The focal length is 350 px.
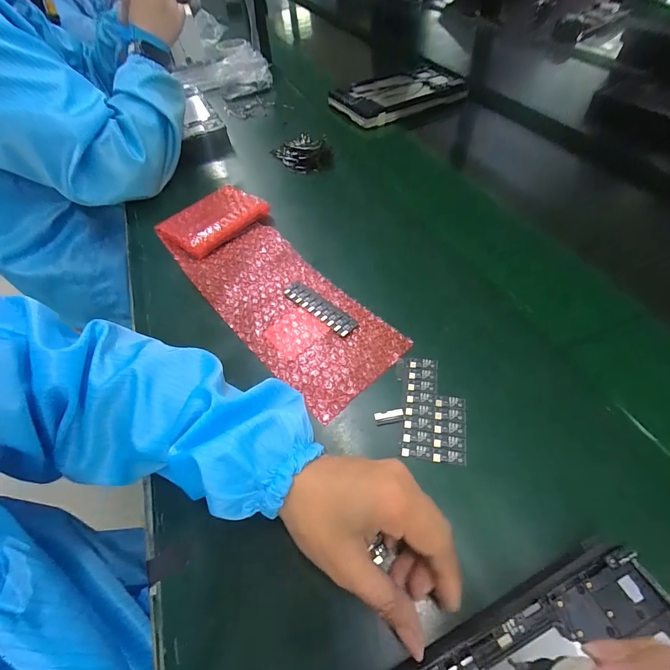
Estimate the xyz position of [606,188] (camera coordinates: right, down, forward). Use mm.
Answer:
(597, -322, 760)

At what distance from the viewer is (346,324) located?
0.360 metres

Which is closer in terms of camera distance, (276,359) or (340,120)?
(276,359)

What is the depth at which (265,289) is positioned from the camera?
15.96 inches

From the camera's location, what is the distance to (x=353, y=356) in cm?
33.8

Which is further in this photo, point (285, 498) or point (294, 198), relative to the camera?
point (294, 198)

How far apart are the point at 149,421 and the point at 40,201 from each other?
1.770 ft

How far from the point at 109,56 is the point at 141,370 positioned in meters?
0.709

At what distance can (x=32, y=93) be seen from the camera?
43.1 centimetres

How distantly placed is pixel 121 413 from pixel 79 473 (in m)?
0.059

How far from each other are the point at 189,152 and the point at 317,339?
496 millimetres

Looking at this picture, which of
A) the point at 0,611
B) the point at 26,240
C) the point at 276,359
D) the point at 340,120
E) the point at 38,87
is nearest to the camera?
the point at 0,611

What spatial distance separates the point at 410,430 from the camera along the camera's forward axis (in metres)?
0.293

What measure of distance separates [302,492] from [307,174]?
0.503 m

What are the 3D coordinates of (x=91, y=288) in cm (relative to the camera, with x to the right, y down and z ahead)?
(-45.2, -8.6, 64.3)

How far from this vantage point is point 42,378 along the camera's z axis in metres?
0.227

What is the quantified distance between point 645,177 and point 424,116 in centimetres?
47.4

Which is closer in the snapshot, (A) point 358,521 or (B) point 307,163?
(A) point 358,521

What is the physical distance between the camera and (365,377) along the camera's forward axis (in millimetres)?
324

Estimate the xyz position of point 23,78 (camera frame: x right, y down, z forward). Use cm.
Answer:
(-38.9, -32.0, 43.2)

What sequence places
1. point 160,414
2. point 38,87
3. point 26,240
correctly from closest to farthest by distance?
point 160,414
point 38,87
point 26,240

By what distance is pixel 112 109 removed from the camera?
0.478 m

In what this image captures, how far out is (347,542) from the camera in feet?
0.649
